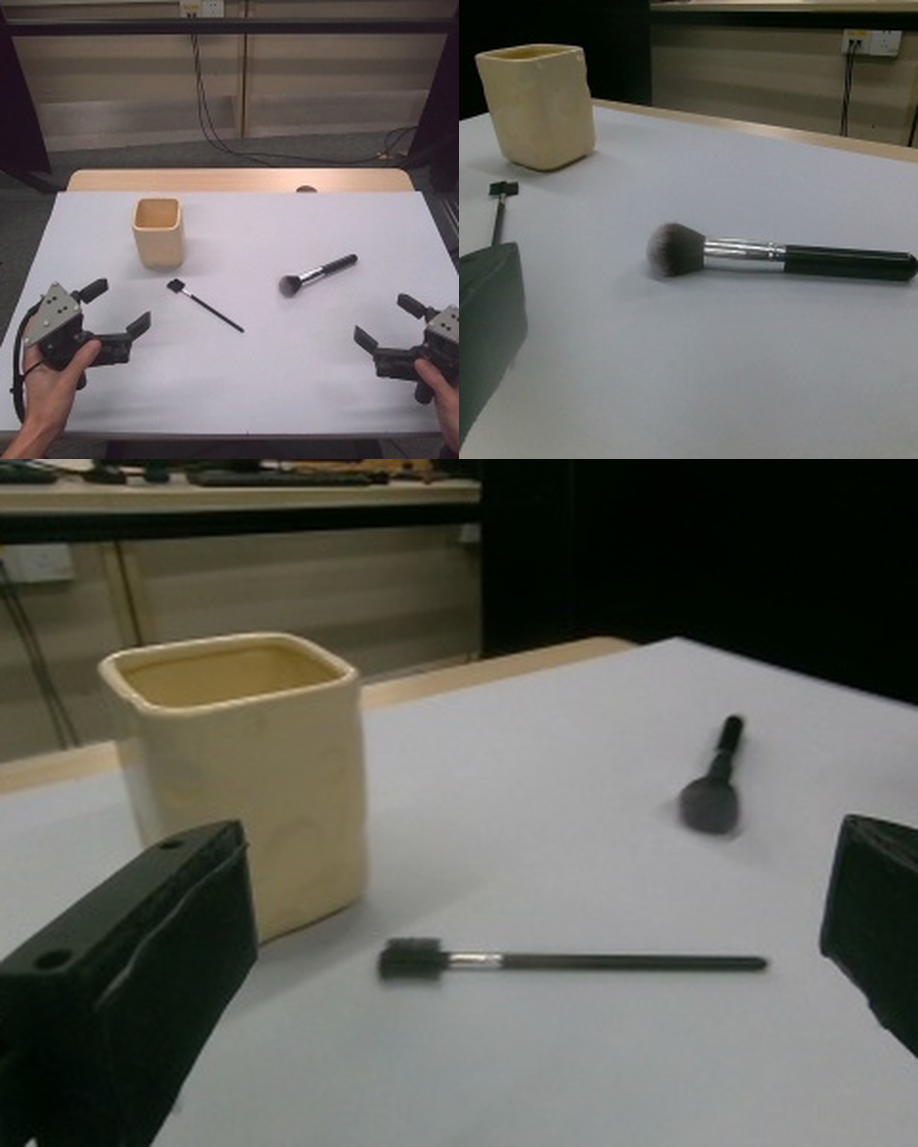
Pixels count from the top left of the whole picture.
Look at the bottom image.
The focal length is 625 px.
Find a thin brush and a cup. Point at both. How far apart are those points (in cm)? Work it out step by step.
Thin brush: at (557, 962), depth ≈ 26.0 cm
Cup: at (242, 773), depth ≈ 21.6 cm
Difference across the image ≈ 13.9 cm
Depth difference = 26.0 - 21.6 = 4.4 cm
Straight-line distance = sqrt(difference across the image^2 + depth difference^2) = sqrt(13.9^2 + 4.4^2) = 14.6 cm
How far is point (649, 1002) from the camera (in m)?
0.245
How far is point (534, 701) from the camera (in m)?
0.520
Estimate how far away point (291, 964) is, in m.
0.253
